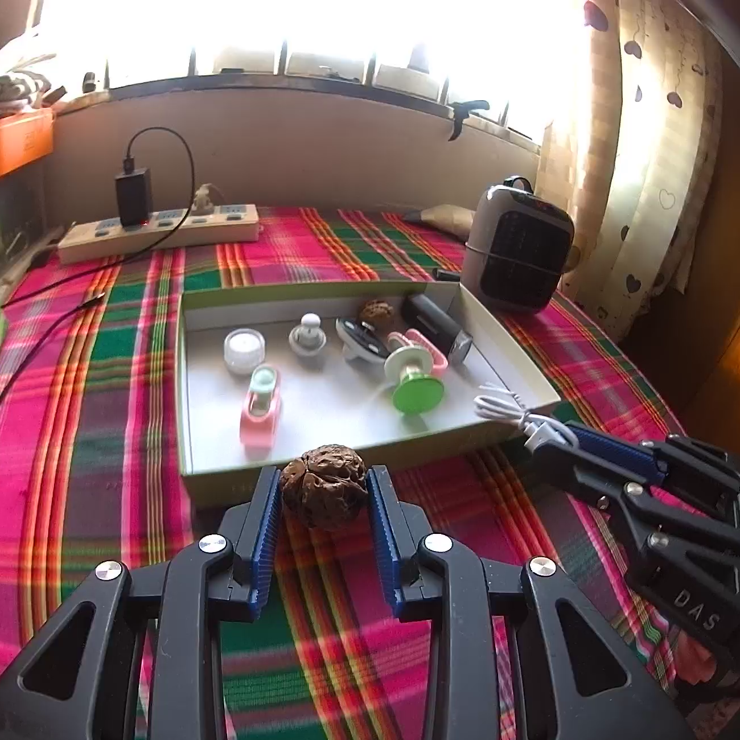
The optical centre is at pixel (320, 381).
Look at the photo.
### Where is the walnut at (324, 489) located with respect to the camera? Answer as x, y, z in cm, with axes x right, y up, z backward.
0.0, -2.9, -9.7

### What is the 3D position of the power strip relative to the camera, given as x, y, z in cm with axes x right, y up, z backward?
-26.0, 16.9, -31.7

